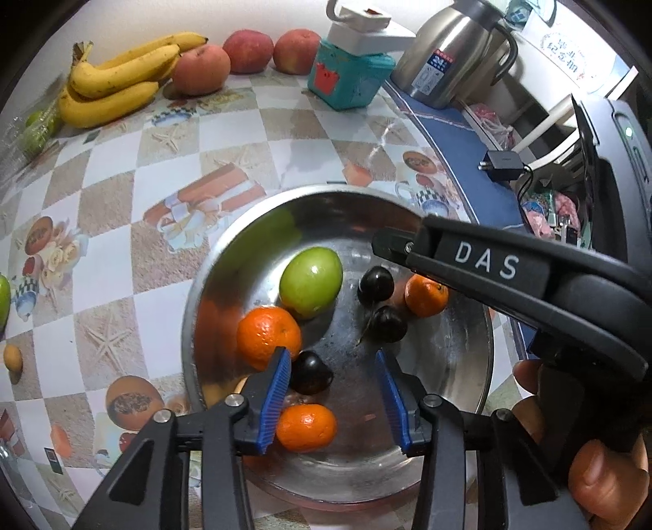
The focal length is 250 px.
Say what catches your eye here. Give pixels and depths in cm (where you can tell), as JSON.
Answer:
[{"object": "teal box", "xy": [347, 79], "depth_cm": 21.7}, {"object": "counter", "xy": [122, 252], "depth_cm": 14.6}, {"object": "steel kettle", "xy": [452, 52]}, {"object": "white power strip", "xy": [367, 27]}, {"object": "steel bowl", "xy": [468, 351], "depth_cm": 19.7}, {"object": "orange", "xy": [307, 427], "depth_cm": 12.7}]

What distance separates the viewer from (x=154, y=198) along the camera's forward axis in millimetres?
165

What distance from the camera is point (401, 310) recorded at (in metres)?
0.20

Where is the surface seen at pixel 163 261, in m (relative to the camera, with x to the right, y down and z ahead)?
(-0.125, -0.019, 0.157)

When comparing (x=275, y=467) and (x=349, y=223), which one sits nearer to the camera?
(x=275, y=467)

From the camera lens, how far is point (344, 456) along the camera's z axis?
0.510 feet

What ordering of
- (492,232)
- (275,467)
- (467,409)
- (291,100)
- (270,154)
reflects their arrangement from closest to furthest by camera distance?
(492,232), (275,467), (467,409), (270,154), (291,100)

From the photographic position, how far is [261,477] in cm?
10.9

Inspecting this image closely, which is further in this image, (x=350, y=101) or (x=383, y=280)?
(x=350, y=101)

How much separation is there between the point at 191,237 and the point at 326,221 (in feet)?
0.35

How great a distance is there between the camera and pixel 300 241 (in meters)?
0.19

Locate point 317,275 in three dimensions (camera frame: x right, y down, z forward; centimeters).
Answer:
(-0.8, -0.7, 15.2)

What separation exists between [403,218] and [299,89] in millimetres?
239

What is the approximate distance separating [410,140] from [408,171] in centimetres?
7.1

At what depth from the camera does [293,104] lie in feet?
0.79

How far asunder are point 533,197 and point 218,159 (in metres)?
0.55

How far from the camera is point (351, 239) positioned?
20.6cm

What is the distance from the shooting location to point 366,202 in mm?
192
